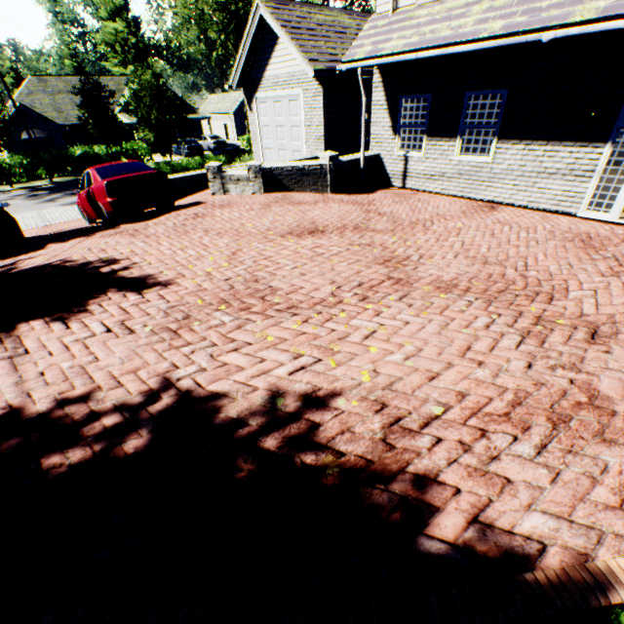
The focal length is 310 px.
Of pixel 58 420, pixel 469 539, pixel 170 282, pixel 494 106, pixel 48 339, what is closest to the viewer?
pixel 469 539

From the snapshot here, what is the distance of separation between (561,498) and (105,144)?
104 ft

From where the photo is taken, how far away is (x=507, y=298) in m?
4.53

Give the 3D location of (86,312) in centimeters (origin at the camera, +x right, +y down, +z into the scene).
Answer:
(-324, 1, 447)

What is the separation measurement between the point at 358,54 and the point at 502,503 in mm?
10658

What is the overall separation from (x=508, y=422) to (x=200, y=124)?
4796 centimetres

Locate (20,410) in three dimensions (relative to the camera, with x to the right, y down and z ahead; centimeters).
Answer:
(-282, 96, 302)

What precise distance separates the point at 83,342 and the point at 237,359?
2058 mm

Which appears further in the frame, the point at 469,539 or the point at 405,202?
the point at 405,202

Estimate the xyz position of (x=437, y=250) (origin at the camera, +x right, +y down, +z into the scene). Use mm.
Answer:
(2434, -1203, 6062)

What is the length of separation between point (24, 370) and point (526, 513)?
16.3 feet

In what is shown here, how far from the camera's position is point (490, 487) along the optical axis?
2.31 m

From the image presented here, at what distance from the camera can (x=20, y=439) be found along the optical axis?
275 centimetres

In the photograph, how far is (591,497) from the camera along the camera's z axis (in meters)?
2.24

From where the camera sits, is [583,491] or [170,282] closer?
[583,491]

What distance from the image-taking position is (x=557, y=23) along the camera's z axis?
5586 millimetres

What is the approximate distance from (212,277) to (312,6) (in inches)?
541

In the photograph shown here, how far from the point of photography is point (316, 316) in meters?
4.14

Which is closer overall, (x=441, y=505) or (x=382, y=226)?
(x=441, y=505)

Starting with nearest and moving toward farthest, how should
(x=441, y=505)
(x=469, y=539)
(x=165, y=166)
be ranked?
(x=469, y=539), (x=441, y=505), (x=165, y=166)

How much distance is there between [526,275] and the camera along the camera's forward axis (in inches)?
202

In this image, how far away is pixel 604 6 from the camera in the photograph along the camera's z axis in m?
5.23

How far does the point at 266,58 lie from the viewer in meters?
12.7
